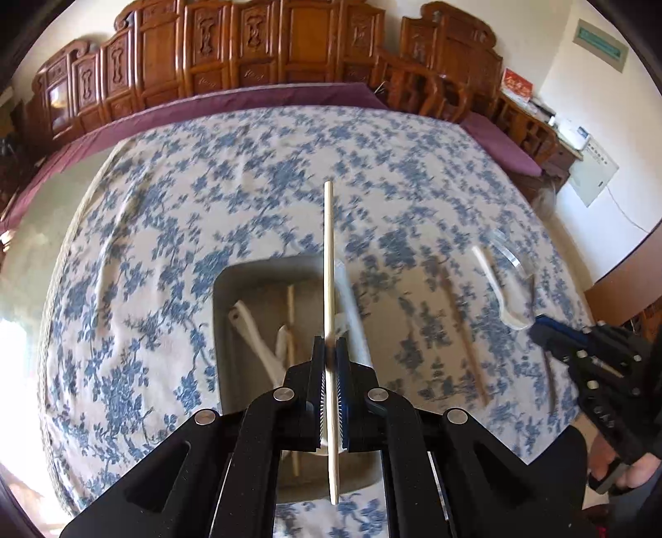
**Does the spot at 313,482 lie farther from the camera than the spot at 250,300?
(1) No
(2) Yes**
1

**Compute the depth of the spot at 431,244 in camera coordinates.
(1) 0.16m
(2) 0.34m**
2

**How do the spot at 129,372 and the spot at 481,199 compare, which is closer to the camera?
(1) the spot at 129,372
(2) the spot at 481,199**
1

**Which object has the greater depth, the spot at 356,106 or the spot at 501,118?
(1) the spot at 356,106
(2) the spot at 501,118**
2

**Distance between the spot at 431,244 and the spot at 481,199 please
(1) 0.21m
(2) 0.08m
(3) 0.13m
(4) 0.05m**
1

